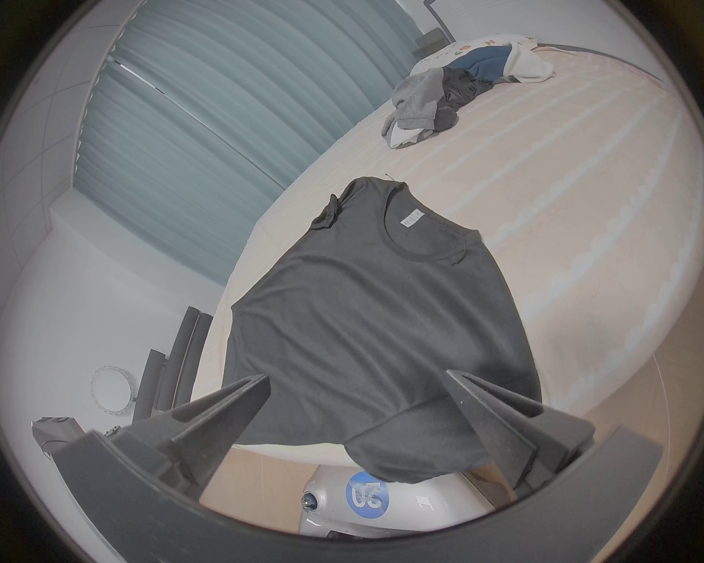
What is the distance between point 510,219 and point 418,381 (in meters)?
0.185

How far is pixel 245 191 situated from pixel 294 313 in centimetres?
166.4

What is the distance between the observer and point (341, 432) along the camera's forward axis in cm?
16.6

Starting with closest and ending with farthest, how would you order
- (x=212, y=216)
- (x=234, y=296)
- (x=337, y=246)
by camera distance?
(x=337, y=246) < (x=234, y=296) < (x=212, y=216)

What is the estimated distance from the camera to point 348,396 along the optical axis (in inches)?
7.29

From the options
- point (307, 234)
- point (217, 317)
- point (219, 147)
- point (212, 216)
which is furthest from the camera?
point (212, 216)

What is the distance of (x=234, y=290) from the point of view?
772 millimetres

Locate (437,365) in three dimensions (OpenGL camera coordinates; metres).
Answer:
(0.073, -0.071, -0.144)

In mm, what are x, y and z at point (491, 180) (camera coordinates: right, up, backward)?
(179, 128, -190)

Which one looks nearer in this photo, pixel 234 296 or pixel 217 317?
pixel 234 296

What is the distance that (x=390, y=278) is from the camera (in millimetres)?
226

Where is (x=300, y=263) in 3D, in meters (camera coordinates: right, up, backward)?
(-0.113, 0.039, -0.409)

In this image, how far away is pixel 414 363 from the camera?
159mm

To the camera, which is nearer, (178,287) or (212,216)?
(212,216)

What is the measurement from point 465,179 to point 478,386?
0.265 metres

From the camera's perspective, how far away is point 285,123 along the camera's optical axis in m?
1.132

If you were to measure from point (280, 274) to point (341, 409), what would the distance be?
0.355 metres

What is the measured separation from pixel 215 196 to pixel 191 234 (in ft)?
1.967

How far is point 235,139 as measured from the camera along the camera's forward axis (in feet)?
3.720

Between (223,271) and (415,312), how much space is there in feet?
8.554

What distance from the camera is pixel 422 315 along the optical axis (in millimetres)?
177

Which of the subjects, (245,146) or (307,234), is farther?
(245,146)

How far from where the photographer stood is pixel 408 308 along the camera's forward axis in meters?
0.191
